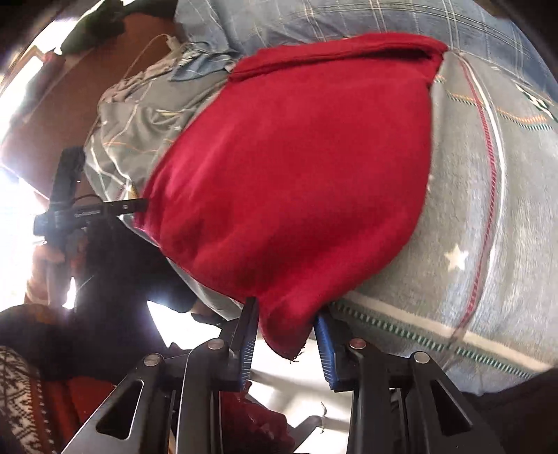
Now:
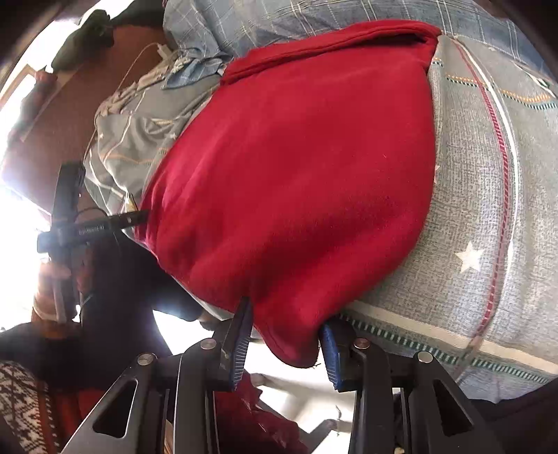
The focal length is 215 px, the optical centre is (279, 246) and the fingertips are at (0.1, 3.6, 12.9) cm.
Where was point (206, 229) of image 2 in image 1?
[212, 220]
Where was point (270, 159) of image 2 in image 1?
[277, 160]
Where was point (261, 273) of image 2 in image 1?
[264, 266]
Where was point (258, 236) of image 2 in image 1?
[263, 229]
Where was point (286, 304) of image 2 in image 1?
[285, 295]
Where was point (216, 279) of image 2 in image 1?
[220, 268]
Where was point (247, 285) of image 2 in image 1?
[251, 274]
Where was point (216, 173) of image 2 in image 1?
[223, 167]
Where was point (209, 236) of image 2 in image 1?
[214, 226]
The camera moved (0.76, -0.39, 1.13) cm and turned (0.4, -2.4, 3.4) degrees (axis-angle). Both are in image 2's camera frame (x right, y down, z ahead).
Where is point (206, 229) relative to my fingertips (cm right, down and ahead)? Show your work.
In image 1: (212, 220)
Lens distortion: small
Without the rotation = (212, 220) rotated by (-0.4, 2.4, -3.4) degrees = (220, 226)
Shift in x = 220 - 206 = 14 px
Pixels from centre = 220 - 279 = -59 px
Depth = (focal length * move right - pixels from centre * move ahead) / shift = (215 * 0.76 - (-59) * 1.13) / 14 = (163.4 - (-66.67)) / 14 = 230.07 / 14 = 16.4 cm
Right of the camera ≈ -5.8 cm
Down from the camera ≈ -1.3 cm
From the fingertips = (right, down, depth) - fingertips = (-5.8, -1.3, 16.4) - (0.1, 3.6, 12.9) = (-5.9, -4.9, 3.5) cm
Between the fingers? no
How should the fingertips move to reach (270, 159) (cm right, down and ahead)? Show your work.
In image 1: (277, 160)
Lens distortion: small
Without the rotation = (277, 160) rotated by (-0.4, 2.4, -3.4) degrees = (281, 162)
Shift in x = 281 - 270 = 11 px
Pixels from centre = 281 - 279 = 2 px
Depth = (focal length * move right - pixels from centre * move ahead) / shift = (215 * 0.76 - 2 * 1.13) / 11 = (163.4 - 2.26) / 11 = 161.14 / 11 = 14.6 cm
Right of the camera ≈ -0.7 cm
Down from the camera ≈ -6.3 cm
From the fingertips = (right, down, depth) - fingertips = (-0.7, -6.3, 14.6) - (0.1, 3.6, 12.9) = (-0.8, -9.9, 1.7) cm
Between the fingers? no
